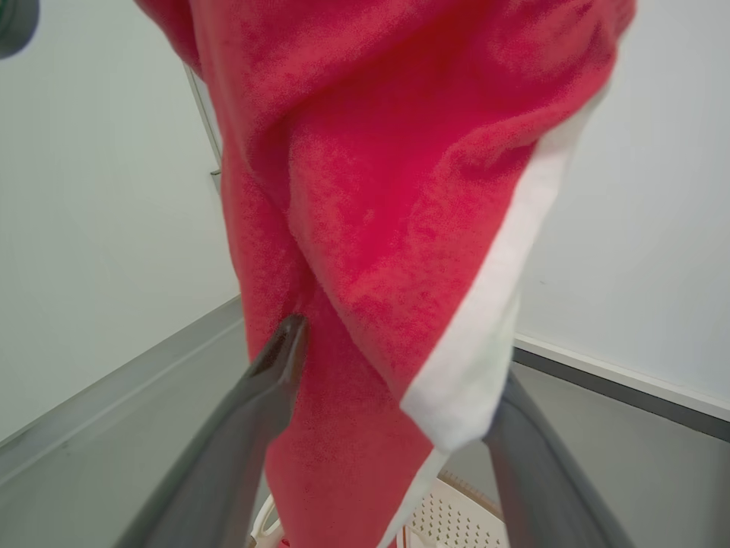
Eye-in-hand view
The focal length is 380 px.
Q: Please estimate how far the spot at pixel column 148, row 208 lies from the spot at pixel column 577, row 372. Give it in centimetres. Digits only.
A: 86.6
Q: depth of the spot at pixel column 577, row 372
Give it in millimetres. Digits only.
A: 657
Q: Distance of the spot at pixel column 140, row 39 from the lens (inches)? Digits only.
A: 26.2
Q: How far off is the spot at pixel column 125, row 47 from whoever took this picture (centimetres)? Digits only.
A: 65.3
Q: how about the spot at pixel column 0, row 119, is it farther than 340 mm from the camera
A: yes
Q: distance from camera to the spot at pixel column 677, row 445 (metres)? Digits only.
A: 0.502
